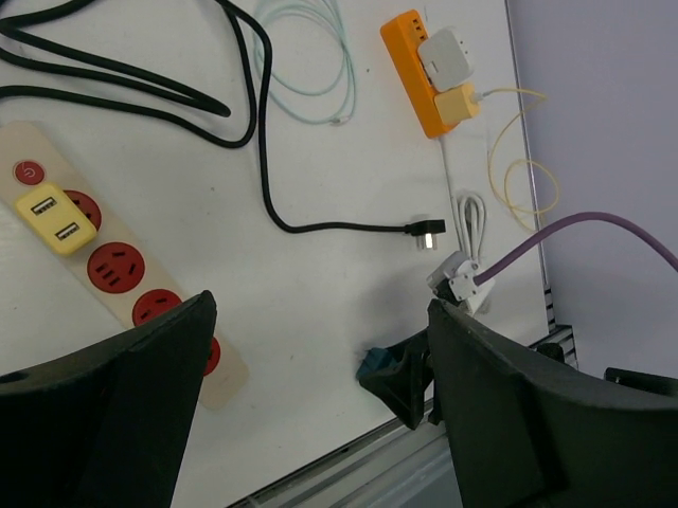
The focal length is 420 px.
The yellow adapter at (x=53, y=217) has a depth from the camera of 23.5 cm.
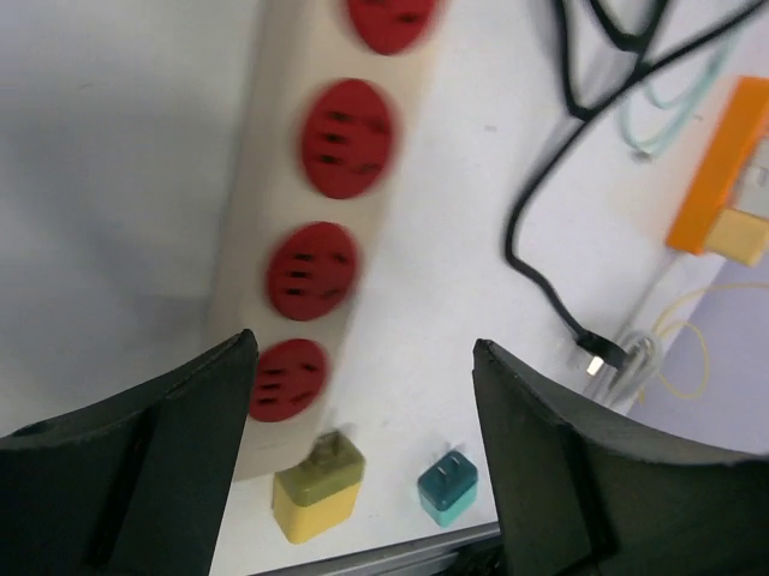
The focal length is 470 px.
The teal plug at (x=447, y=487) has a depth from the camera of 34.5 cm.
